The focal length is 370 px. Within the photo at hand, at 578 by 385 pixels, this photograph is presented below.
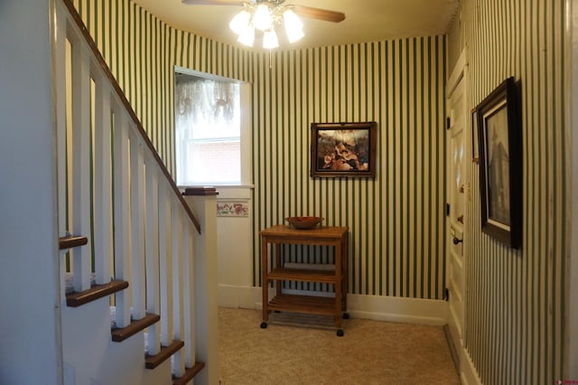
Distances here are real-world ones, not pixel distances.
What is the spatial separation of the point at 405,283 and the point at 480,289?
1465 mm

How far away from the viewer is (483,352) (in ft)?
6.41

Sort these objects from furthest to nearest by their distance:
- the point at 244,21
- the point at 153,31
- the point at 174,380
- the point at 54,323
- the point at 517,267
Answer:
the point at 153,31 > the point at 244,21 > the point at 174,380 > the point at 517,267 > the point at 54,323

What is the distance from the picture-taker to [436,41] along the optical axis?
3.34 metres

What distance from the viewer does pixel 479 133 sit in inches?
74.9

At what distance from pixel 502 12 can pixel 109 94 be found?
66.3 inches

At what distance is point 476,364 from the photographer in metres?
2.11

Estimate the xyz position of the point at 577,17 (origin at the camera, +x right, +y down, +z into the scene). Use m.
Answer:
(0.77, -0.46, 0.98)

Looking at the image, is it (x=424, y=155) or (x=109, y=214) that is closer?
(x=109, y=214)

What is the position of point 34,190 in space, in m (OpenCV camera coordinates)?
(-0.76, -0.01, 1.11)

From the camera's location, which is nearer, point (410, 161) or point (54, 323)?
point (54, 323)

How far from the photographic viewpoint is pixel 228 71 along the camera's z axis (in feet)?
12.1

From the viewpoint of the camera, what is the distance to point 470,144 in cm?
236

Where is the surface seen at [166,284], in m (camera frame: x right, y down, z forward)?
(-0.59, 0.44, 1.77)

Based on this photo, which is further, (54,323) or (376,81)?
(376,81)

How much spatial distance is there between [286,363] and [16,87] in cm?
233

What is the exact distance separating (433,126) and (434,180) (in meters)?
0.49

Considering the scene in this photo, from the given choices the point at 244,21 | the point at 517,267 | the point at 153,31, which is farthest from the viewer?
the point at 153,31

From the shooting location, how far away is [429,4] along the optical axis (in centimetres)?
274

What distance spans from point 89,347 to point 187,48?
283 cm

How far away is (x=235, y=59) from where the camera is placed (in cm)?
370

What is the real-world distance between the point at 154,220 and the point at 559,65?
5.32ft

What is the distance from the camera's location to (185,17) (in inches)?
118
